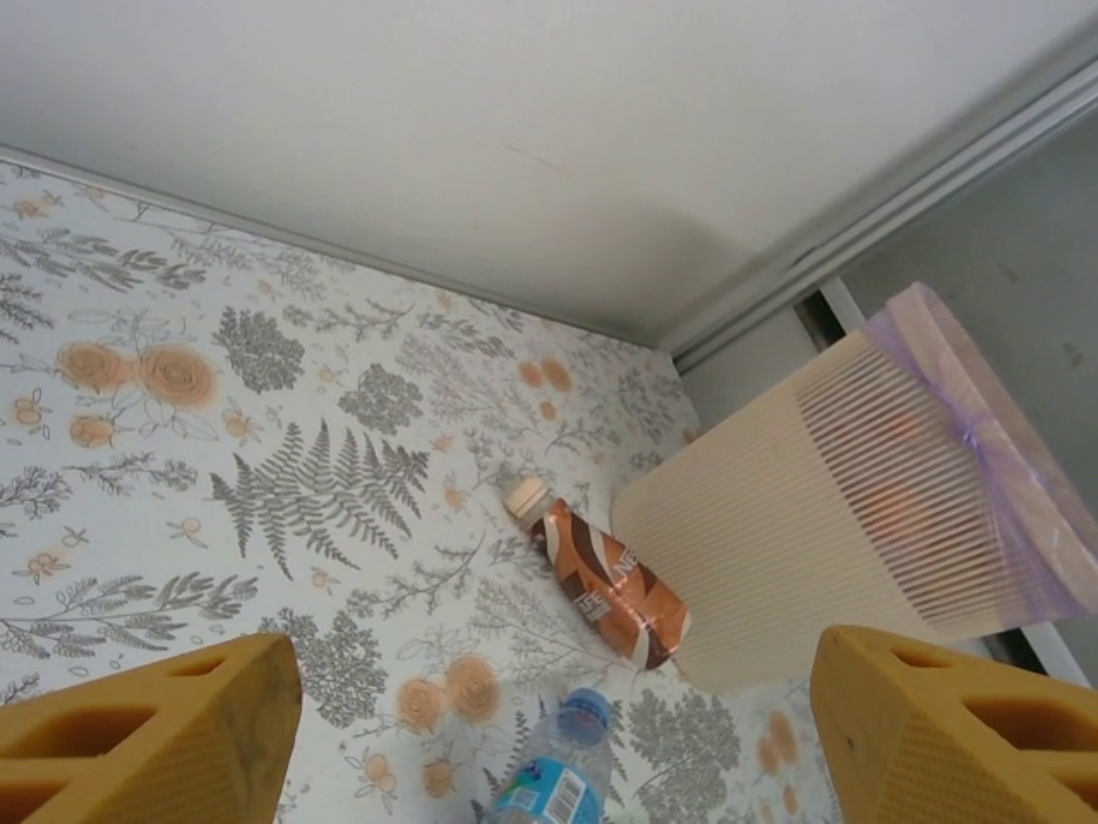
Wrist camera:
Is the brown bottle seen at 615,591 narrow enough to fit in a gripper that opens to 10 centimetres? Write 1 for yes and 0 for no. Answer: 1
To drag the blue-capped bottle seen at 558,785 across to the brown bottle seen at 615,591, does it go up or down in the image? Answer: up
